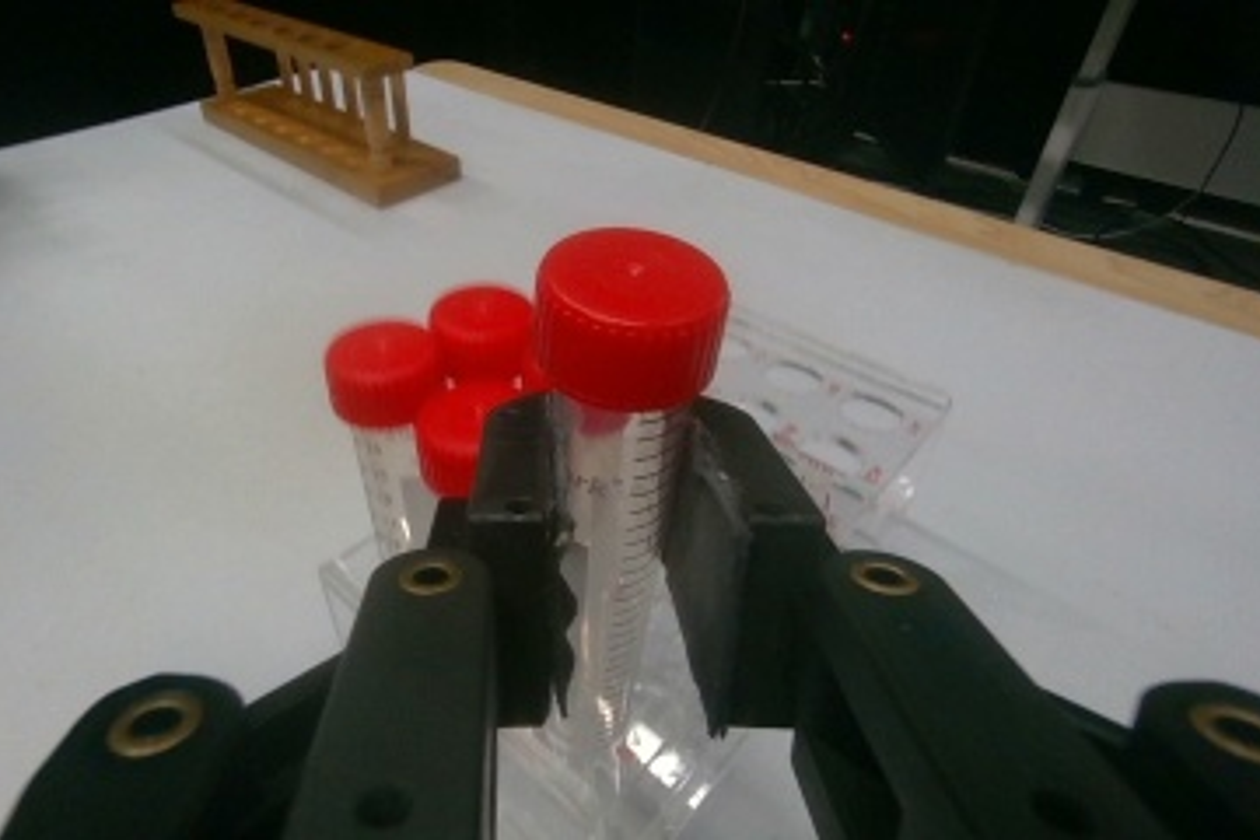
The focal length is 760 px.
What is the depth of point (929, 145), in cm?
161.6
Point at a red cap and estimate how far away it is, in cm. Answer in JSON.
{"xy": [631, 316], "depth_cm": 7.3}
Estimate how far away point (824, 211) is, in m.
0.463
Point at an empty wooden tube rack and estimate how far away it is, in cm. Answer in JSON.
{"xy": [309, 92], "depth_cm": 58.7}
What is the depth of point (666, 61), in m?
1.583
